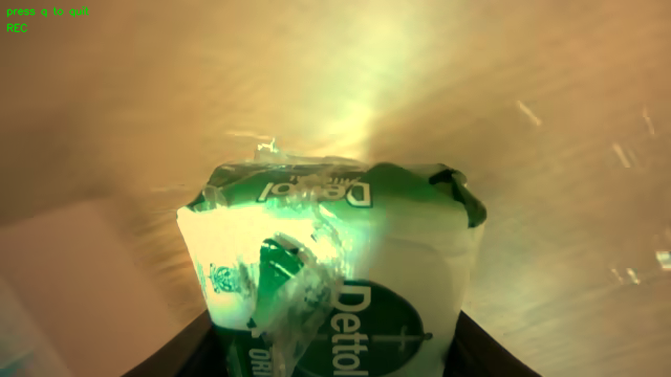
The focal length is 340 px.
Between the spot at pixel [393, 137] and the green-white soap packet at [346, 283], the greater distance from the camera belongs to the spot at pixel [393, 137].
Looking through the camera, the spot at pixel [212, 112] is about 10 in away.
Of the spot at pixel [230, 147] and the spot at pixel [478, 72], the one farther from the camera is the spot at pixel [230, 147].
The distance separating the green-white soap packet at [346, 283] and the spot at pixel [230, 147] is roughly 8 in.
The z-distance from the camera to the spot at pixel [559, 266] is 8 in.
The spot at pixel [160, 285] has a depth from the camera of 10 in.
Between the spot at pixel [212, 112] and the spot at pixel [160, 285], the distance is 5 in.
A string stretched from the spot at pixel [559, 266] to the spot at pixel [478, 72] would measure 5 in.
